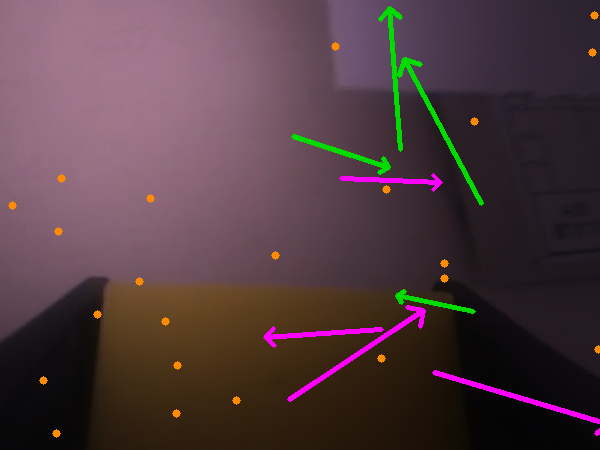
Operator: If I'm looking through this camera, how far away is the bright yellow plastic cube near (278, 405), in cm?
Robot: about 9.5 cm
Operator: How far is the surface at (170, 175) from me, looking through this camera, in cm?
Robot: about 20.1 cm
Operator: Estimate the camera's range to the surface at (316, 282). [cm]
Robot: about 20.1 cm
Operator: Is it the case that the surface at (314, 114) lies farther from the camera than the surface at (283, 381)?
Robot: yes
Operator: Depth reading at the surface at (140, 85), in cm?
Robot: about 21.0 cm
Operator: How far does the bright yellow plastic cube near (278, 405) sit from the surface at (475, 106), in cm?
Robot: about 16.2 cm
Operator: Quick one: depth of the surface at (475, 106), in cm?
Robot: about 22.3 cm
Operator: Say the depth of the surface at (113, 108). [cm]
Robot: about 20.4 cm
